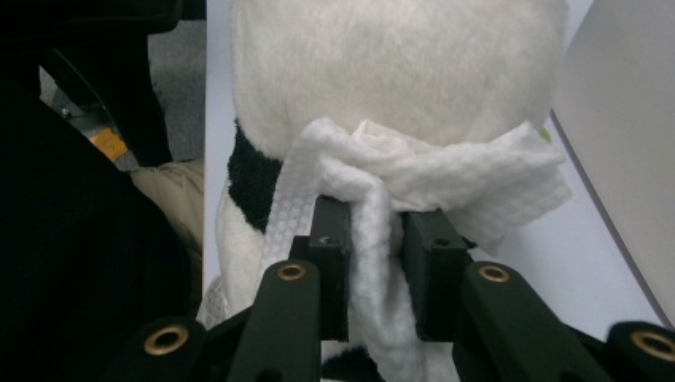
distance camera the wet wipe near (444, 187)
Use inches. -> about 3.5 in
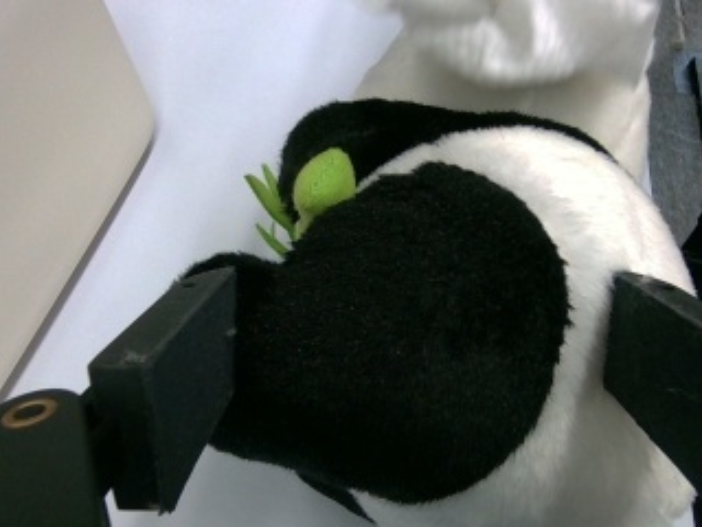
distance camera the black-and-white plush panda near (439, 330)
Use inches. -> about 3.9 in
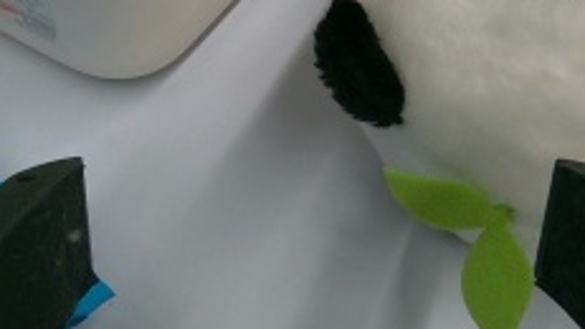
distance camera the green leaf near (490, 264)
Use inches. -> about 5.8 in
